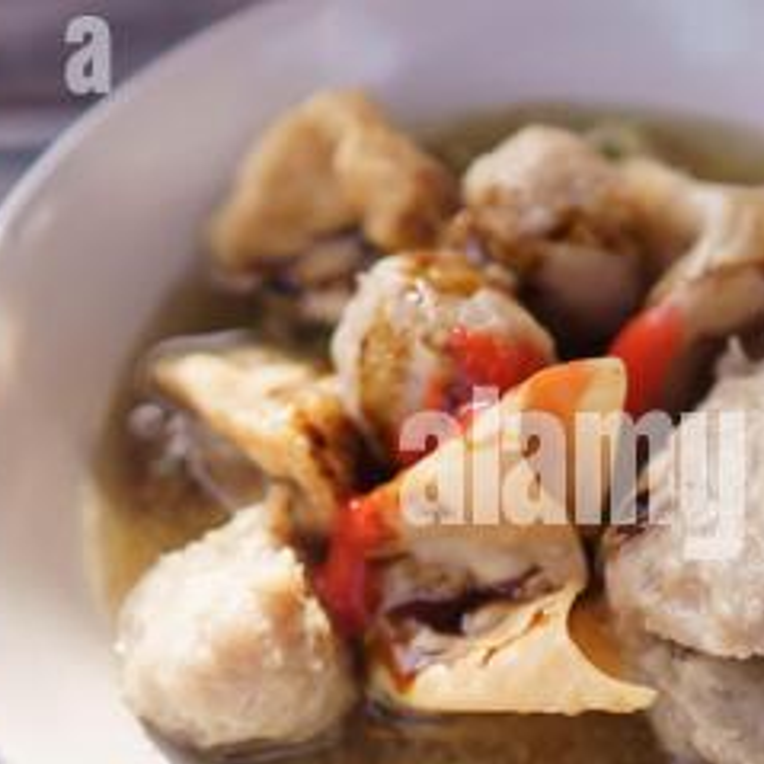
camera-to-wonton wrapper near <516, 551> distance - 0.347 meters
